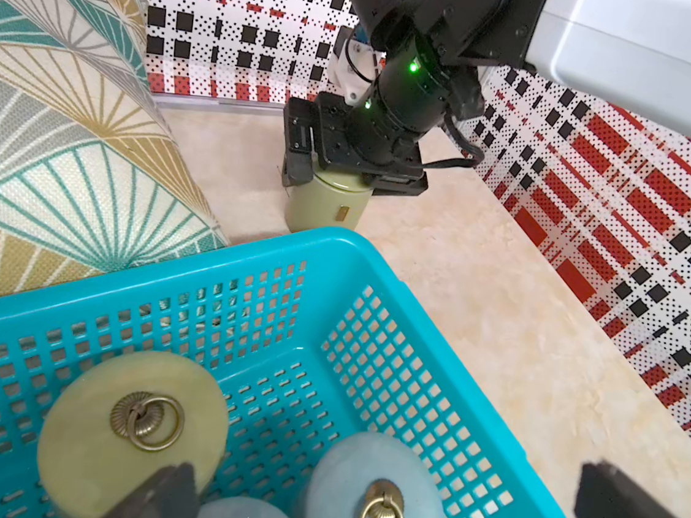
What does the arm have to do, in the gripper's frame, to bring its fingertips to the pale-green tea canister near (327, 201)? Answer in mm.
Shift 54 mm to the left, 52 mm down and 319 mm forward.
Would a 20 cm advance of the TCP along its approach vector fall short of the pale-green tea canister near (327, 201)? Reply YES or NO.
YES
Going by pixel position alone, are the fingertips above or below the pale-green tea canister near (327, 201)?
In the image, the fingertips are below the pale-green tea canister near (327, 201).
